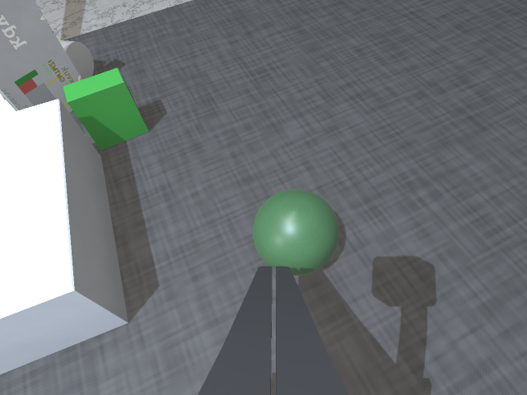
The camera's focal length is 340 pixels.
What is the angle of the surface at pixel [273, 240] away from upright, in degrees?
42

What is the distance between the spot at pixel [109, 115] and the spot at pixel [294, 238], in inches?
8.0

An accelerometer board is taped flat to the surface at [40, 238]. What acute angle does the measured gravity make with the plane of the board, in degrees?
90

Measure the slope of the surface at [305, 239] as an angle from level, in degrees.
37

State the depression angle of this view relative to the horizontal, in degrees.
56

